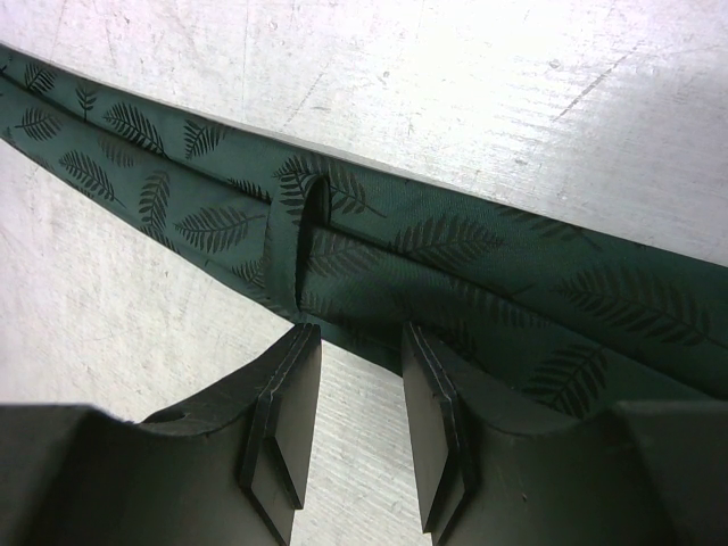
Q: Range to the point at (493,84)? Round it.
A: 5 inches
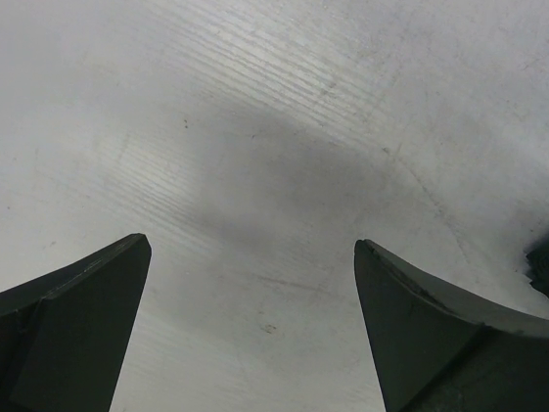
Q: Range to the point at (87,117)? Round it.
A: 8 inches
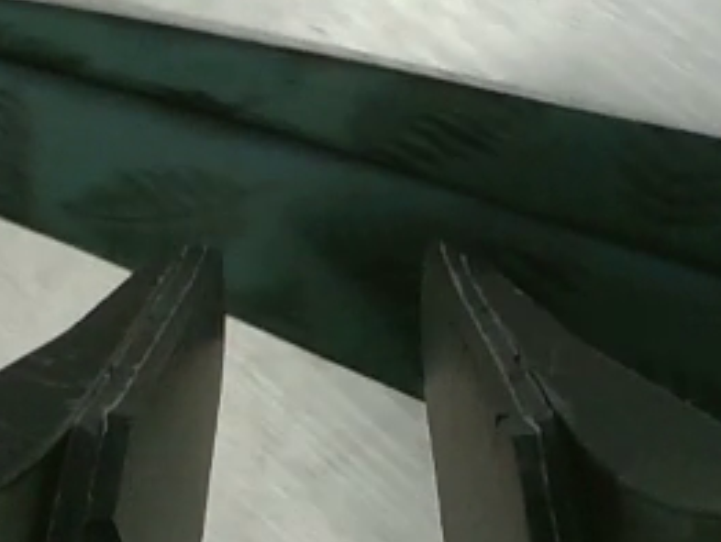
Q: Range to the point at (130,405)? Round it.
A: 4 inches
